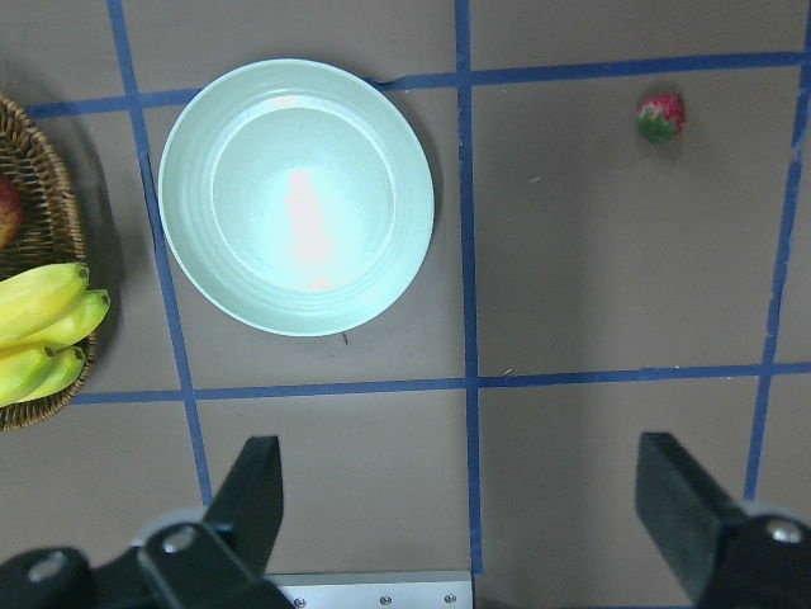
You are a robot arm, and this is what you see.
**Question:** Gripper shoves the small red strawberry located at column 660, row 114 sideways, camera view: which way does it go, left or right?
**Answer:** right

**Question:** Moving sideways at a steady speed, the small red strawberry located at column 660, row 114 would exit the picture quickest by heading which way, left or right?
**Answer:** right

